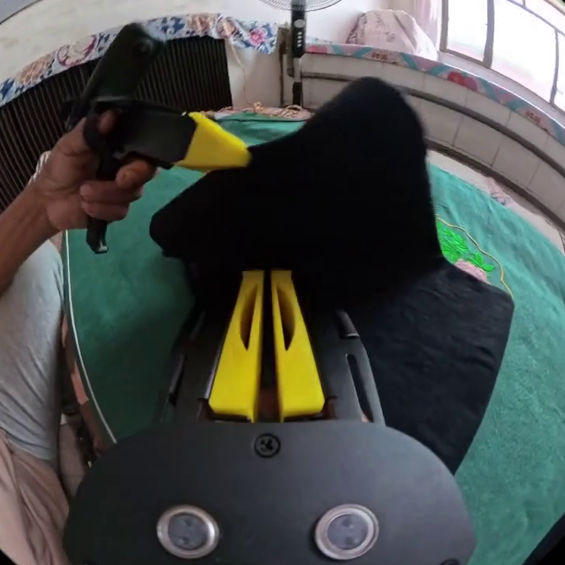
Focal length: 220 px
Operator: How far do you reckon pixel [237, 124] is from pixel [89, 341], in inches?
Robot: 28.8 in
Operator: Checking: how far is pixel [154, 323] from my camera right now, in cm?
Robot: 19.9 cm
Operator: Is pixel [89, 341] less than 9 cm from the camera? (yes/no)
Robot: no
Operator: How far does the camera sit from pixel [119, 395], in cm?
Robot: 15.4 cm
